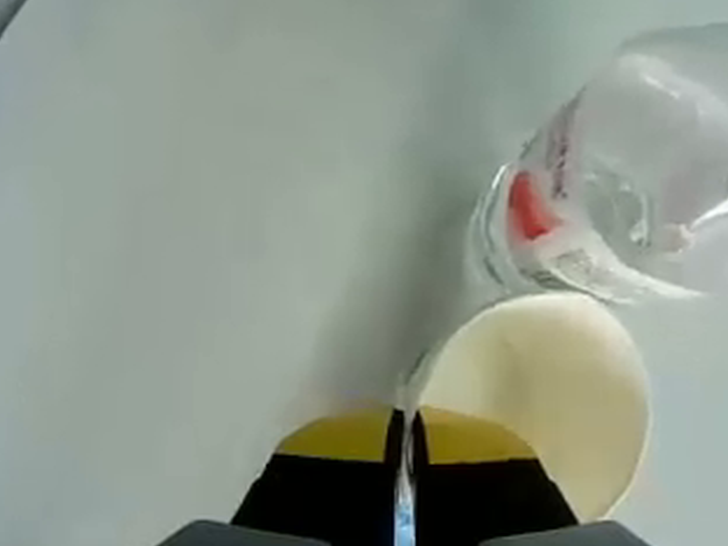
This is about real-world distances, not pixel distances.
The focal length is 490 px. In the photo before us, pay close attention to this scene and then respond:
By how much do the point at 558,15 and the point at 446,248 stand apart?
0.473 feet

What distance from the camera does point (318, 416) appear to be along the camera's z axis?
190 mm

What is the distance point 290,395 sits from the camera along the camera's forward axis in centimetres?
19.0

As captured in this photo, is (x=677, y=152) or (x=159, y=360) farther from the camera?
(x=159, y=360)

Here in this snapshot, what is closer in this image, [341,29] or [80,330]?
[80,330]

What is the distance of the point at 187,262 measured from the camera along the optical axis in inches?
7.63

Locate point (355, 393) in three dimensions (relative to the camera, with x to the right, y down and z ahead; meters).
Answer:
(-0.004, 0.048, 0.192)

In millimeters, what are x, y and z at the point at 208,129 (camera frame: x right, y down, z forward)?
(-69, -61, 201)

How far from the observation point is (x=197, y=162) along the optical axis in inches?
7.83

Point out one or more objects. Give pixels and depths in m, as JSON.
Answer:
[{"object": "cup", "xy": [537, 395], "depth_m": 0.114}, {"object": "bottle", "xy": [705, 150], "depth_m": 0.066}]

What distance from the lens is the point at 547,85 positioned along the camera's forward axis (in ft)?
0.70

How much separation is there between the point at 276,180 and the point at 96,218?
0.08 metres

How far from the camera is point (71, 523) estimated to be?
175 mm

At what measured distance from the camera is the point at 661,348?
7.93 inches

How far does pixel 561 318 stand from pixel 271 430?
0.405 ft

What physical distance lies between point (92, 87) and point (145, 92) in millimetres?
31

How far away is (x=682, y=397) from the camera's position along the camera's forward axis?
19.9 centimetres

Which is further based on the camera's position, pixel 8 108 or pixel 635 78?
pixel 8 108
